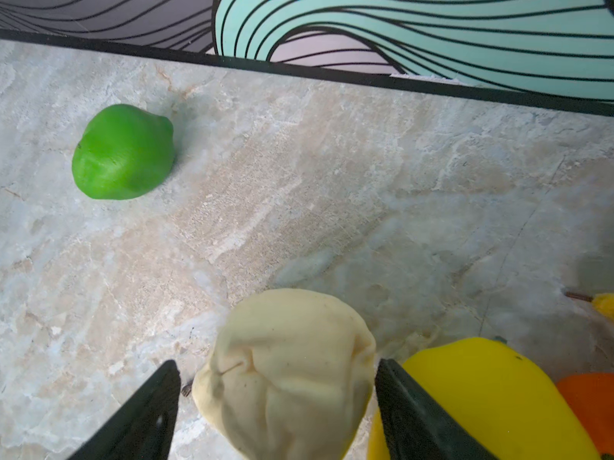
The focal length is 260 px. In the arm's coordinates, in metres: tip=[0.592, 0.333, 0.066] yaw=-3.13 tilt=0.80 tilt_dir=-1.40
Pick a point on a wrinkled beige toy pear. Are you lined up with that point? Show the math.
Wrinkled beige toy pear: pixel (290, 342)
Spot straight below the gripper: (275, 374)
Offset right in the picture ≈ 0.006 m
Offset up in the picture ≈ 0.011 m
Picture right, in the arm's axes = (cos(yaw), sin(yaw)) = (cos(-3.13), sin(-3.13)) = (-1.000, -0.012)
Picture up, in the arm's axes = (-sin(yaw), cos(yaw)) = (0.012, -1.000)
Move = offset right * picture right + offset up * picture up = 0.006 * (-1.000, -0.012) + 0.011 * (0.012, -1.000) = (-0.006, -0.011) m
Target = tip + move = (0.592, 0.333) + (-0.006, -0.011) = (0.586, 0.322) m
Distance to move = sqrt((-0.006)^2 + (-0.011)^2) = 0.013 m
Lined up (within 0.02 m)? 0.013 < 0.02, so yes
